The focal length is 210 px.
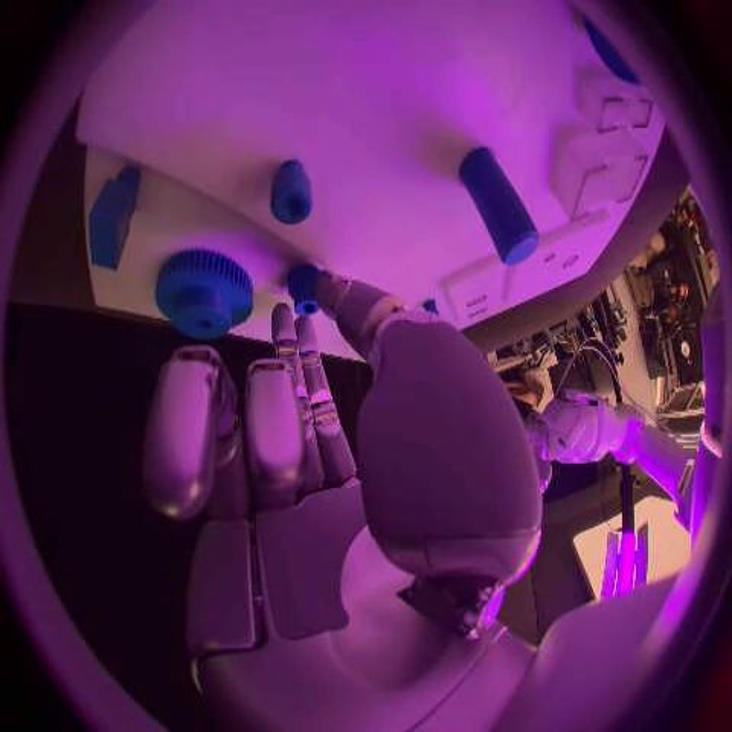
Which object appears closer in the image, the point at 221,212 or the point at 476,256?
the point at 221,212

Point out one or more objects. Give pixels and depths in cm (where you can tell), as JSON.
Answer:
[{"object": "blue toothed gear", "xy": [203, 292], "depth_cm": 8.7}, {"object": "small blue peg", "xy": [304, 284], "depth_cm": 11.3}, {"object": "blue block", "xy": [110, 218]}, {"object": "longer blue cylinder", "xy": [499, 203], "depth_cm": 5.4}]

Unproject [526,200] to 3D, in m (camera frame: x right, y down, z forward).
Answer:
(0.109, -0.086, 0.091)

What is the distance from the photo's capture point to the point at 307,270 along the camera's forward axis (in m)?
0.112

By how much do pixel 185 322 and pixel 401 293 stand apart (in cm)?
16.2

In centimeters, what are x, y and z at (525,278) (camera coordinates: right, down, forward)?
(17.8, -7.4, 17.3)

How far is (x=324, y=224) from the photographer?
0.084m

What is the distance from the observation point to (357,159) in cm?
5.8

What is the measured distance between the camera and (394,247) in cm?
11.2

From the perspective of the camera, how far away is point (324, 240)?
0.307 ft

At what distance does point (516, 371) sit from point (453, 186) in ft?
5.390

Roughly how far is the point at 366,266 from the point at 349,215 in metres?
0.044

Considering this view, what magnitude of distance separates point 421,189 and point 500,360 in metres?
1.575

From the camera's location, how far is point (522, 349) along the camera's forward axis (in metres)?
1.191

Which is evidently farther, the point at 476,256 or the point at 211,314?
the point at 476,256

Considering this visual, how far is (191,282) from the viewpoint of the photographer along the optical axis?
3.18 inches

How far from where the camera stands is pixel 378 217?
0.086m
